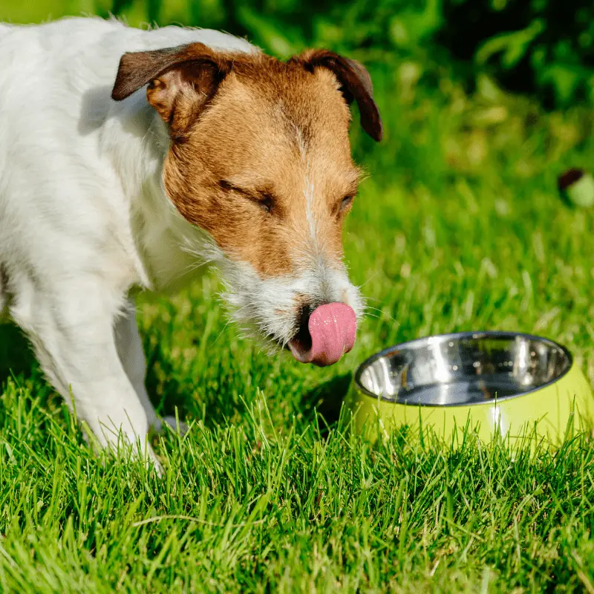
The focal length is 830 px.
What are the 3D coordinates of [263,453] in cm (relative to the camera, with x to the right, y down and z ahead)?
(-11, 51, 270)

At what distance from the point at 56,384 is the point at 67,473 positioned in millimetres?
354

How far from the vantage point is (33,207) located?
2.70 metres

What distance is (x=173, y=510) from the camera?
2.49 metres

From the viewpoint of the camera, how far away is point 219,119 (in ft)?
8.79

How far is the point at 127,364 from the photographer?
11.1 ft

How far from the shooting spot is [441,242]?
16.4ft

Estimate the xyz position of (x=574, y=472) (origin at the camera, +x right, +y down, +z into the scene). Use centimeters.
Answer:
(87, 55, 262)

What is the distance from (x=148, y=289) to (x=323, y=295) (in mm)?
834

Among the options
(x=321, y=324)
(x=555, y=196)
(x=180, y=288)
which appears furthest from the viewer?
(x=555, y=196)

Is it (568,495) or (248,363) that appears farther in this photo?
(248,363)

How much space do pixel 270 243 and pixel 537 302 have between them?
2072mm

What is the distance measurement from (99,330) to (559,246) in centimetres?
300

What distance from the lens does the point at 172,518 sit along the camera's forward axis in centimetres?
244

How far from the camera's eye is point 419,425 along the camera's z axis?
275cm

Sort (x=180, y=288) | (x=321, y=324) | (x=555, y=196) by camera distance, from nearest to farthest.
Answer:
(x=321, y=324)
(x=180, y=288)
(x=555, y=196)

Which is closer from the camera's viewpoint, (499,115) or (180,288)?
(180,288)

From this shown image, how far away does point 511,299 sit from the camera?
4.19 meters

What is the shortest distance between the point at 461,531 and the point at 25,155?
1.80m

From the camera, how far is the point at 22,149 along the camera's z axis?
2.72 m

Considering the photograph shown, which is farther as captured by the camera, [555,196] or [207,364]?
[555,196]

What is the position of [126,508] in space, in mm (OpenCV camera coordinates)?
(-514, 639, 2516)

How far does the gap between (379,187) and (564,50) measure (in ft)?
5.23
